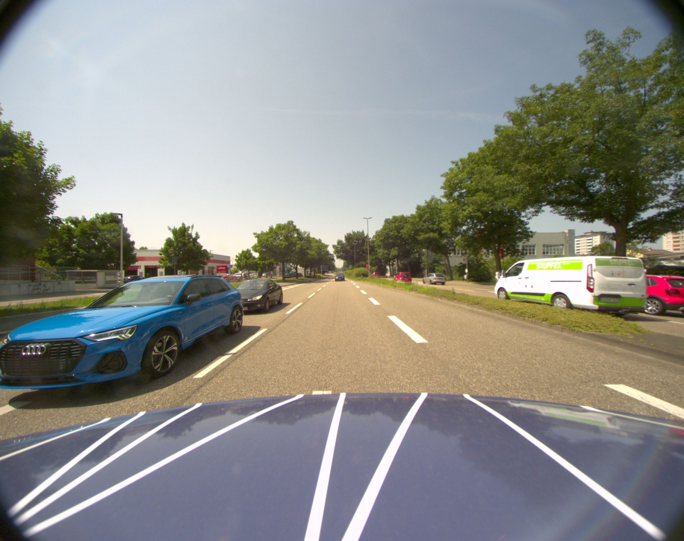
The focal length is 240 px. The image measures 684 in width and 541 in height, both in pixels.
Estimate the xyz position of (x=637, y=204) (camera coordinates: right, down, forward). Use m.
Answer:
(18.27, -4.28, 14.91)

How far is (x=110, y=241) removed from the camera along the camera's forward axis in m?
28.6

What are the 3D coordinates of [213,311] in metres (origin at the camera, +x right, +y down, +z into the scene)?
(-2.94, 0.86, 5.43)

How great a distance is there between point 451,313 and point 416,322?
2.07 m

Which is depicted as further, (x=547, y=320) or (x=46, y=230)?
(x=46, y=230)

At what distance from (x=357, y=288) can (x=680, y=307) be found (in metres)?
18.6

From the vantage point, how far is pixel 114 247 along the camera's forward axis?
29.5 m

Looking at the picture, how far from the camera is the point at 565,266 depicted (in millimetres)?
8102

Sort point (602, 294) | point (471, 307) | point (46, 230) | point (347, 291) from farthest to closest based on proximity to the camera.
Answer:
point (347, 291) → point (46, 230) → point (471, 307) → point (602, 294)

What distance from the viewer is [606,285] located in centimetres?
679

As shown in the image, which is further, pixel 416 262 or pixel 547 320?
pixel 416 262

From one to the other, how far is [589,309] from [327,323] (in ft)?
25.9

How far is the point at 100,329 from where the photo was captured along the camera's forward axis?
340 cm

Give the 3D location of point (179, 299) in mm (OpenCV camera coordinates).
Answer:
(-3560, 570, 5229)

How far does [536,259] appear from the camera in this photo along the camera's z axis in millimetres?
68459

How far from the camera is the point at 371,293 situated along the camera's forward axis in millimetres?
17844

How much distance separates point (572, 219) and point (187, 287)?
2792 cm

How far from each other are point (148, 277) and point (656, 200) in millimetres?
71558

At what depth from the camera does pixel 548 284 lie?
338 inches

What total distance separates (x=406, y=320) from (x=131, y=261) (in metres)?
36.9

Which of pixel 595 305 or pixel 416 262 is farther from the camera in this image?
pixel 416 262

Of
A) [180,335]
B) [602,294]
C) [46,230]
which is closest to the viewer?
[180,335]

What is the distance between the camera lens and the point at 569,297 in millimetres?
7797
